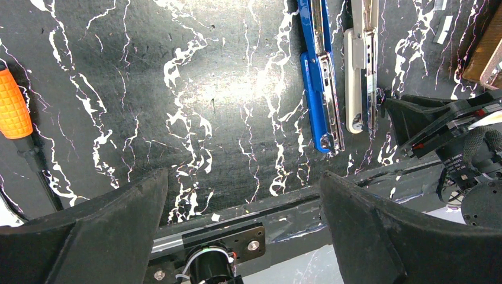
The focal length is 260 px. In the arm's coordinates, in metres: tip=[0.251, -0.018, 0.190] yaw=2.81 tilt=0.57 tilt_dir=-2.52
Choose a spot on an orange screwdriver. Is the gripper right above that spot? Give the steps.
Orange screwdriver: at (16, 127)
Going straight down, the gripper lands at: (192, 102)
Error right in the image ≈ -0.165 m
Error up in the image ≈ -0.003 m
Image right, in the arm's axes = (cos(yaw), sin(yaw)) = (cos(2.81), sin(2.81)) = (-0.946, 0.326)
Image up, in the arm's axes = (-sin(yaw), cos(yaw)) = (-0.326, -0.946)
Move = error right × image right + error up × image up = -0.165 × (-0.946, 0.326) + (-0.003) × (-0.326, -0.946) = (0.157, -0.051) m
New position = tip + move = (0.251, -0.018) + (0.157, -0.051) = (0.408, -0.069) m
Length of the move = √(0.157² + (-0.051)²) = 0.165 m
Lined up (within 0.02 m)? 0.165 ≥ 0.02, so no
